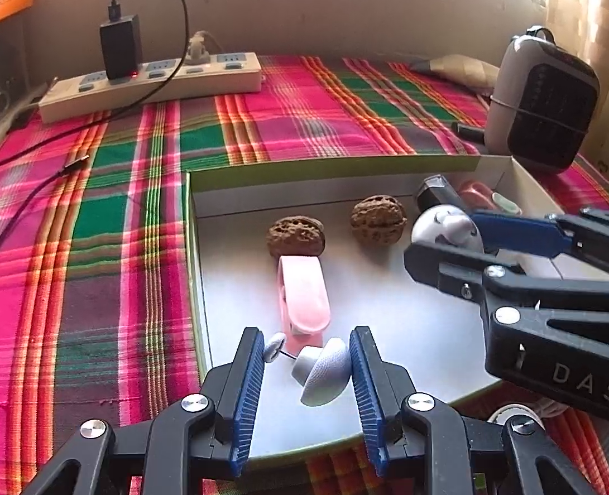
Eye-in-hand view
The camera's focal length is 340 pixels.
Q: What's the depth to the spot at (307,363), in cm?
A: 11.0 cm.
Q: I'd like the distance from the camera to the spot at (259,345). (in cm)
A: 11.0 cm.
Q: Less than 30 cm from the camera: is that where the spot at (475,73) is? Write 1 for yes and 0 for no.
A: 0
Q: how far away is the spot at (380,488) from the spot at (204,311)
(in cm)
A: 11.3 cm.
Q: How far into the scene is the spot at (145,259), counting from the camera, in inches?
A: 7.0 in.
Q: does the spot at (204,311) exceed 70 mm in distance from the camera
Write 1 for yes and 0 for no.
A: 1
